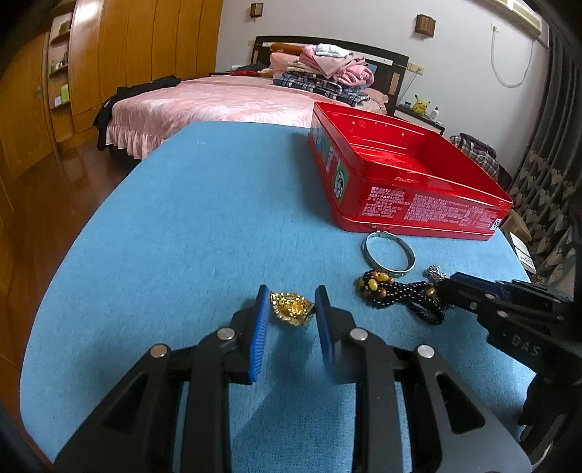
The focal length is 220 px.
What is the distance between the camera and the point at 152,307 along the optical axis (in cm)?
11.8

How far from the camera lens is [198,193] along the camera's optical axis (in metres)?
0.207

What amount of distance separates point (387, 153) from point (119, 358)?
44.5 centimetres

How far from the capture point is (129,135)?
0.891 meters

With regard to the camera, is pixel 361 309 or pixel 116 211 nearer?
pixel 361 309

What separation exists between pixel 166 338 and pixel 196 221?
0.103m

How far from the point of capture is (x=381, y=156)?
34.4cm

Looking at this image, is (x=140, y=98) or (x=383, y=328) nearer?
(x=383, y=328)

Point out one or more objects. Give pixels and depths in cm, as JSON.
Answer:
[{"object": "blue felt-like table", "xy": [175, 226], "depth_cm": 17.0}, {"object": "gold ornament", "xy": [291, 309], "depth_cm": 12.2}]

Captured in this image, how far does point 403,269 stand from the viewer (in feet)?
0.554

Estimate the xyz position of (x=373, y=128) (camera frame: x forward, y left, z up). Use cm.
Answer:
(33.4, -14.0, 18.9)

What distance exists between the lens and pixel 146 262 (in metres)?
0.141

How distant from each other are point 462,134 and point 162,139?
2354 millimetres

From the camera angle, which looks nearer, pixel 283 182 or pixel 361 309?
pixel 361 309

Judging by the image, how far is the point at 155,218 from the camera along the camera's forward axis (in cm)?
17.4

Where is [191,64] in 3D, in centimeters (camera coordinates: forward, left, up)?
(229.8, 148.1, 256.2)

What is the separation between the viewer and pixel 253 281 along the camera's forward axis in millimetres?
145

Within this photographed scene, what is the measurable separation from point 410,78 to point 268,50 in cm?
176.3
